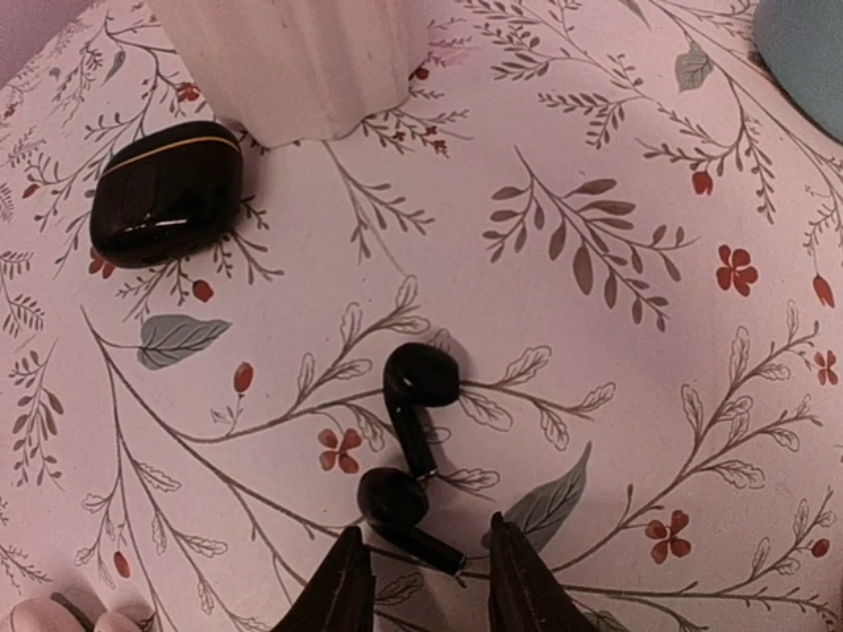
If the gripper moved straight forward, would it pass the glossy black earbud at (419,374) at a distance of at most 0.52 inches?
no
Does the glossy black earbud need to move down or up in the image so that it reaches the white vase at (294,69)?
up
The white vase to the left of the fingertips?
yes
